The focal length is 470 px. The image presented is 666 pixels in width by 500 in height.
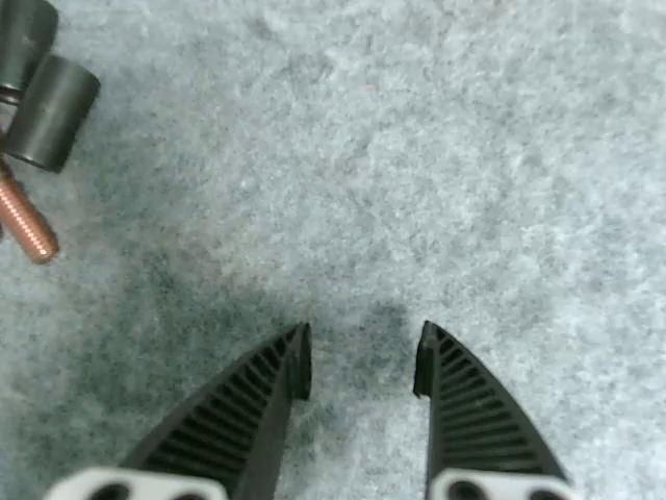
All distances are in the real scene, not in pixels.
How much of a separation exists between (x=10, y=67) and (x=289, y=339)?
0.421ft

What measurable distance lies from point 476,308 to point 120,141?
0.120 m

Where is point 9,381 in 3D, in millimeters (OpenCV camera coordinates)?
(-100, 39, 139)

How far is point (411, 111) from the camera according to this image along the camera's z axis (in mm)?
142

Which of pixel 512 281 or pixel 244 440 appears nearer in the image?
pixel 244 440

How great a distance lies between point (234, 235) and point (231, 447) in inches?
2.69

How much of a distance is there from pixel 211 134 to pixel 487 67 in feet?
0.284

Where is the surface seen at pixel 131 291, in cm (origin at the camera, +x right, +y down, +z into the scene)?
(-6.3, 1.2, 14.0)

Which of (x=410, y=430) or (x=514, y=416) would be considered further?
(x=410, y=430)

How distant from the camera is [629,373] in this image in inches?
4.88

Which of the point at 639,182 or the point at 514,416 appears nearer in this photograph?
the point at 514,416

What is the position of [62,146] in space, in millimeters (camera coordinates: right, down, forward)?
(-88, -32, 147)

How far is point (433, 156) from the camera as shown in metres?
0.139

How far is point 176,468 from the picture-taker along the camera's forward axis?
0.255 feet

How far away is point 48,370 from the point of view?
139 mm

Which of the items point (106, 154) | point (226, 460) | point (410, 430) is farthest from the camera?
point (106, 154)

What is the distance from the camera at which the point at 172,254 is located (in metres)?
0.141

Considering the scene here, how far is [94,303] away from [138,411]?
0.035 meters

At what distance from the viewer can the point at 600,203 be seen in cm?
13.2

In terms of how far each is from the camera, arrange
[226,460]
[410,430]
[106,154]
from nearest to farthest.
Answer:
[226,460] < [410,430] < [106,154]

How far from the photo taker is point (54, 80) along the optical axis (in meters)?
0.143

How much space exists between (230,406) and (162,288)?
60 millimetres

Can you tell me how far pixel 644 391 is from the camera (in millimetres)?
123
